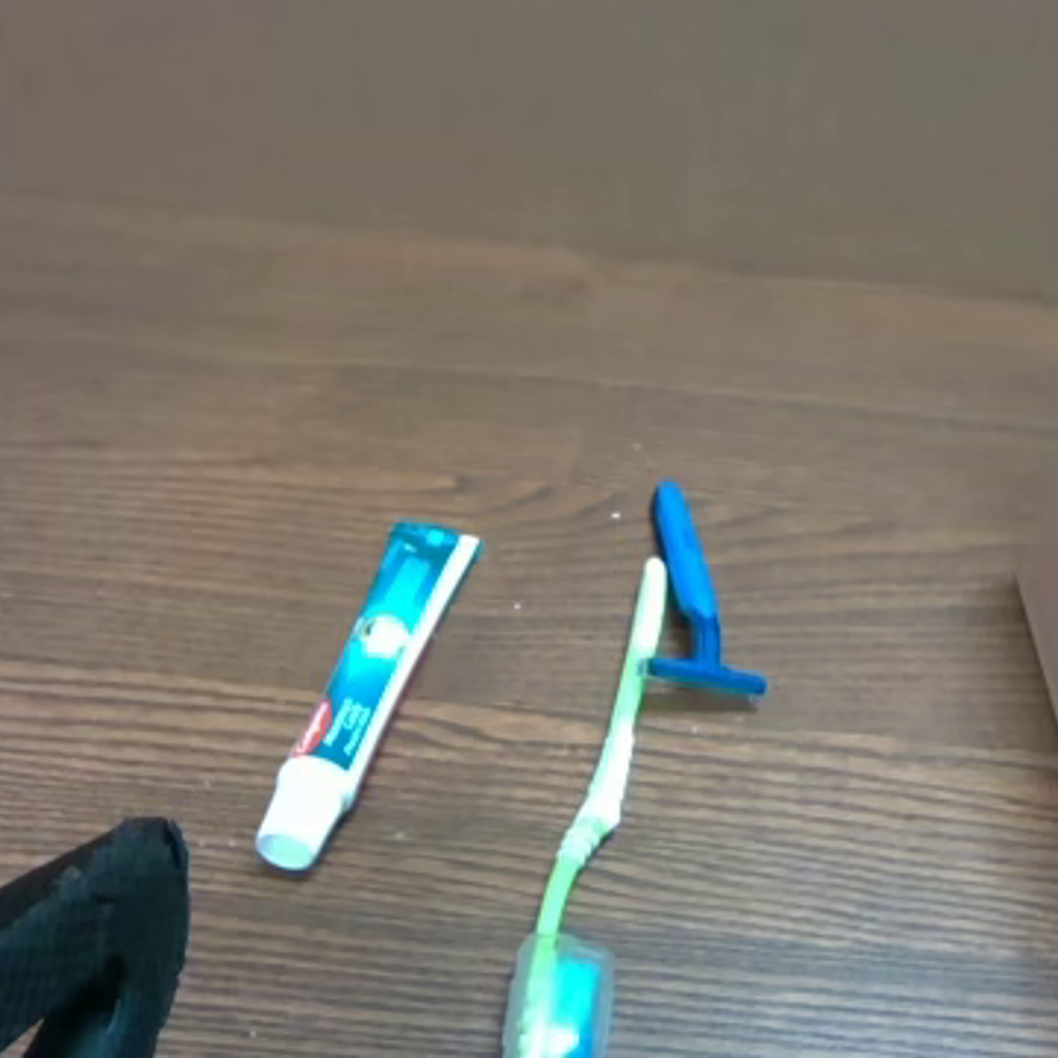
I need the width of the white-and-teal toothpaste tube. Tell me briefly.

Around 2.1 cm across.

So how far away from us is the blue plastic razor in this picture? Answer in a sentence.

That's 31.4 cm.

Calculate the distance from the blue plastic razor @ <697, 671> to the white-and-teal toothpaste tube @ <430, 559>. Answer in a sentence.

I get 10.4 cm.

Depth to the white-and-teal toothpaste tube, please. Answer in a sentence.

The white-and-teal toothpaste tube sits about 34.1 cm away.

